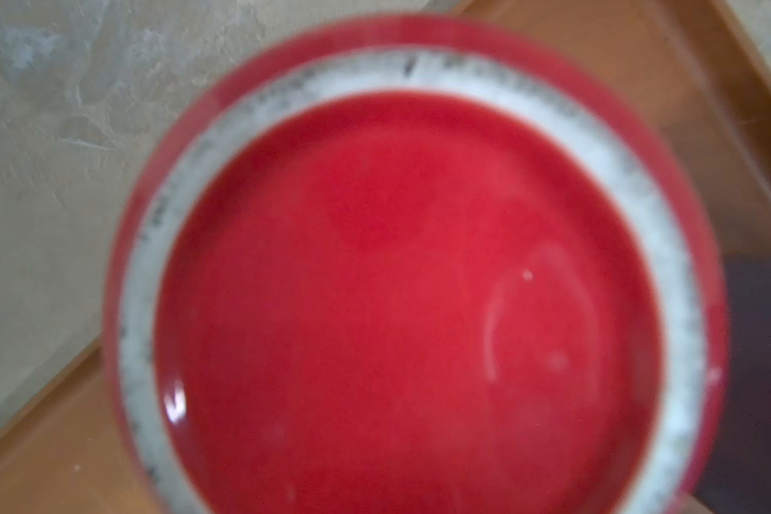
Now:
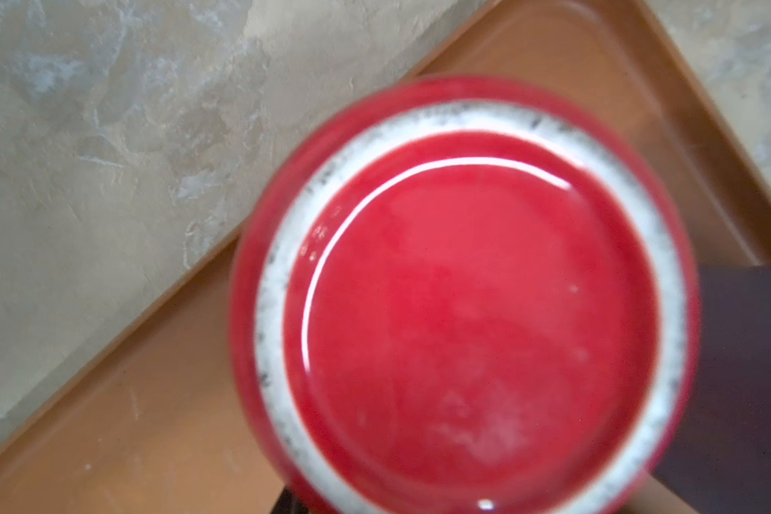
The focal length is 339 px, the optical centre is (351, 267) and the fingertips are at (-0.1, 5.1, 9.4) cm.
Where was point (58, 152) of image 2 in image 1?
[39, 134]
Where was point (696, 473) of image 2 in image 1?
[742, 496]
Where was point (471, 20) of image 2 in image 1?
out of view
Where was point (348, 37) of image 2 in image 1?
[351, 3]
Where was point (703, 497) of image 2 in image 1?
out of view
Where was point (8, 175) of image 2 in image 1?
out of view
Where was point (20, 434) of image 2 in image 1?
[5, 432]
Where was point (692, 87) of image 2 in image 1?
[745, 53]
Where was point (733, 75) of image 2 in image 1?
out of view
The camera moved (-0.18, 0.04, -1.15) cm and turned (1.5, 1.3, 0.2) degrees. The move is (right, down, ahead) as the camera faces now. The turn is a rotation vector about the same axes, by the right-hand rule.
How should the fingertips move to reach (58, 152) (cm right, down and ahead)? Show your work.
Match in image 1: (39, 134)
Lens distortion: small
With the camera's turn undone = (39, 134) rotated by (-1.5, -1.3, -0.2) degrees = (27, 143)
Shift in x = 27 - 58 = -31 px
Pixels from centre = 27 - 351 = -324 px
Depth = (focal length * move right - pixels from centre * move ahead) / shift = (339 * (-0.18) - (-324) * (-1.15)) / (-31) = (-61.02 - 372.6) / (-31) = -433.62 / (-31) = 14.0 cm
Right of the camera ~ -12.1 cm
Down from the camera ~ -4.4 cm
Offset = (right, down, depth) - fingertips = (-12.1, -4.4, 14.0) - (-0.1, 5.1, 9.4) = (-12.0, -9.5, 4.6) cm
Is that point where the fingertips would close? no
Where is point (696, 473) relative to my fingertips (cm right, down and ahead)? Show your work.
Match in image 1: (742, 496)
Lens distortion: small
With the camera's turn undone = (742, 496) rotated by (-1.5, -1.3, -0.2) degrees = (732, 502)
Shift in x = 732 - 696 = 36 px
Pixels from centre = 732 - 351 = 381 px
Depth = (focal length * move right - pixels from centre * move ahead) / shift = (339 * (-0.18) - 381 * (-1.15)) / 36 = (-61.02 - (-438.15)) / 36 = 377.13 / 36 = 10.5 cm
Right of the camera ~ 10.8 cm
Down from the camera ~ 6.0 cm
Offset = (right, down, depth) - fingertips = (10.8, 6.0, 10.5) - (-0.1, 5.1, 9.4) = (10.9, 0.9, 1.1) cm
Is that point where the fingertips would close? no
